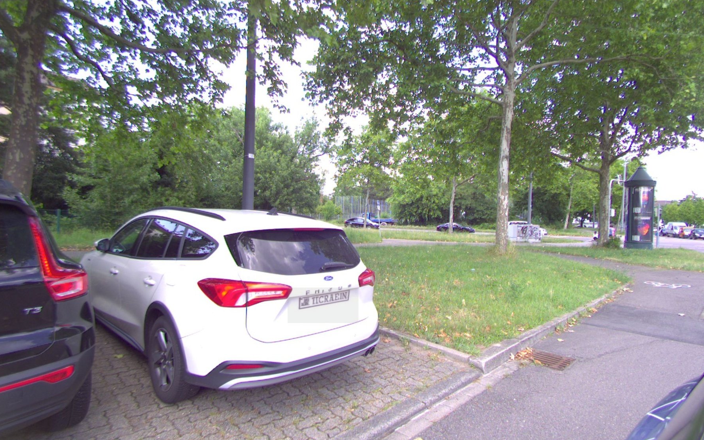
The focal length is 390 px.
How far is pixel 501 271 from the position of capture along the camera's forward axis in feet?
30.2

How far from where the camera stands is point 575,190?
2218 inches

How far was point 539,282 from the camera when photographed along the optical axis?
8.19 metres

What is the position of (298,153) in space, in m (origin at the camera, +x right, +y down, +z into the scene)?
(-3.96, -4.72, 28.51)

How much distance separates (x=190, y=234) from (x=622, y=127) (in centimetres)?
2288

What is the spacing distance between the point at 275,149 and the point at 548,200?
52263 millimetres

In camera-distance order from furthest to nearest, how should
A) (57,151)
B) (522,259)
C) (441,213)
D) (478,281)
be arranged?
(441,213) > (57,151) > (522,259) > (478,281)

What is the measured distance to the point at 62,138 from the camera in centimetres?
2062

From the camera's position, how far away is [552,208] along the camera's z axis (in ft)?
219

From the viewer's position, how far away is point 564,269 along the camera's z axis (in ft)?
33.4

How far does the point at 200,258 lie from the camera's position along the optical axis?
9.99 ft

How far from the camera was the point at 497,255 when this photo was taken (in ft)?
41.9

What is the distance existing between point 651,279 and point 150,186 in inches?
803

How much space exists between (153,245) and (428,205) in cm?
6173

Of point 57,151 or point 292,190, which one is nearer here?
point 57,151

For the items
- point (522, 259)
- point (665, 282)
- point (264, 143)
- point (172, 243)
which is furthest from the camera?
point (264, 143)

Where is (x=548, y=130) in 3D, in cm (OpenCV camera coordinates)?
(1129, -491, 2264)

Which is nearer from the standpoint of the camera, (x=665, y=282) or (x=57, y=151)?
(x=665, y=282)

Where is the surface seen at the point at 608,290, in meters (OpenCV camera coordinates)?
(5.27, 1.39, 8.14)

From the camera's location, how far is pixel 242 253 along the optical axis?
284cm

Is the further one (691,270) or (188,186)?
(188,186)

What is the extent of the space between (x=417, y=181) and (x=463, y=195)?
3195 cm

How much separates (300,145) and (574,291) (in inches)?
899
